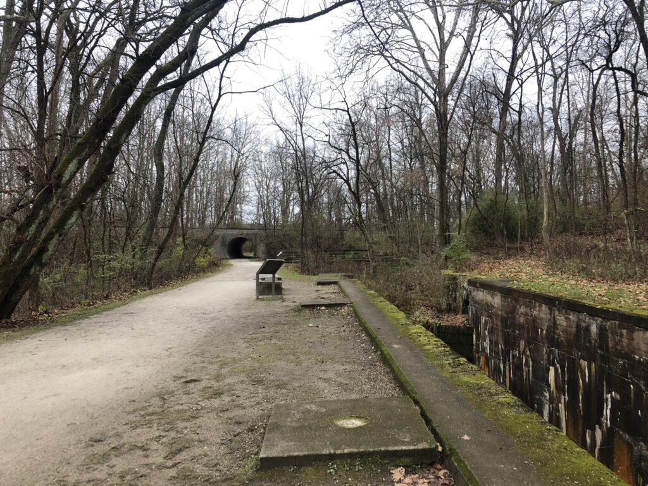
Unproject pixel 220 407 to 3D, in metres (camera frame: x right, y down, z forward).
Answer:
(-0.97, 1.54, 3.39)

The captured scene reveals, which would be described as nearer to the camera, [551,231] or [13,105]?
[13,105]

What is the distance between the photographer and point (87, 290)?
10.4 meters

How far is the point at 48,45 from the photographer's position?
7.57 m

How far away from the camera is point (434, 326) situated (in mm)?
8875

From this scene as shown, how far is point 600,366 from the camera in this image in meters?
4.46

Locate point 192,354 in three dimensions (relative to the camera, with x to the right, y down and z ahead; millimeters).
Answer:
(-1876, 1579, 5164)

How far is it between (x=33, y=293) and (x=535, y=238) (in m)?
22.6

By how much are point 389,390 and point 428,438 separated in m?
1.22

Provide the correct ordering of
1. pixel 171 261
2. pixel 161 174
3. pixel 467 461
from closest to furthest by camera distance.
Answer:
pixel 467 461 < pixel 161 174 < pixel 171 261

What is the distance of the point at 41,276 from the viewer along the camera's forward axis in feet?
28.8

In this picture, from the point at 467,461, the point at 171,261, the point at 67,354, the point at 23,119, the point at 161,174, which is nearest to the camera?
the point at 467,461

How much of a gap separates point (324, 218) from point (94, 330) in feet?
58.7

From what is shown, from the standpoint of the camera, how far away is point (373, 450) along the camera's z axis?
2.44 meters

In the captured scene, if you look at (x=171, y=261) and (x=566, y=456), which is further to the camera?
(x=171, y=261)

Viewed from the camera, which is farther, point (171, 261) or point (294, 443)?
point (171, 261)

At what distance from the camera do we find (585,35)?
11.1 metres

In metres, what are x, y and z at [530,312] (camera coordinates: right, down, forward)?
(3.48, 1.18, 6.12)

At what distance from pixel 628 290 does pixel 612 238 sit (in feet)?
40.4

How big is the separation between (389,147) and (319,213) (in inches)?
297

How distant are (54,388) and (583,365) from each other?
6.31 metres

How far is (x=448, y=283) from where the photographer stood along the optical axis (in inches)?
419

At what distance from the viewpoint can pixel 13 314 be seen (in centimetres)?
770
